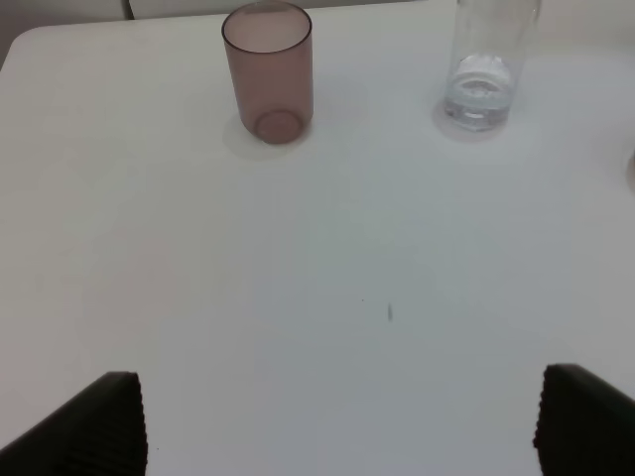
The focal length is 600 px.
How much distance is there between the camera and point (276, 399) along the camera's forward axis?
365 mm

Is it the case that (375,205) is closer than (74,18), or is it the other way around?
(375,205)

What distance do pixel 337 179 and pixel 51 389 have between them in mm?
254

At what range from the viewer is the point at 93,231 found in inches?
18.14

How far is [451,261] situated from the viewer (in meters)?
0.428

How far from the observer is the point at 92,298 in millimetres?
420

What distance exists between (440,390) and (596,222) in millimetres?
184

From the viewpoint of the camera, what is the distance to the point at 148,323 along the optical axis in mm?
404

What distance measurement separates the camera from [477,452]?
1.114 ft

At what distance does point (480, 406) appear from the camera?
1.172ft

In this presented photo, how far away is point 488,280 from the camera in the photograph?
41.6cm

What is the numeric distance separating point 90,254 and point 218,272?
0.322 feet

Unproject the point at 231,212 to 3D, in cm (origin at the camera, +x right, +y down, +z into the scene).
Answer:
(-6.6, -1.7, 46.8)

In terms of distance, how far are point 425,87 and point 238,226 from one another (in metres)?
0.230

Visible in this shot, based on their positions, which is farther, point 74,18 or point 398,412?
point 74,18

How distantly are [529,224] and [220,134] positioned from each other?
26.7 cm

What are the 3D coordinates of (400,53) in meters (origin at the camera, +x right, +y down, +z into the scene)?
(0.083, -0.179, 0.598)

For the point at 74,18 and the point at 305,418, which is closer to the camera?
the point at 305,418

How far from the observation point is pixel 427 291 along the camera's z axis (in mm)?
412

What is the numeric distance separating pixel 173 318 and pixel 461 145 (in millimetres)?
274

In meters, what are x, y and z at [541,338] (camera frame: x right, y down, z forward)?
(0.142, 0.066, 0.385)
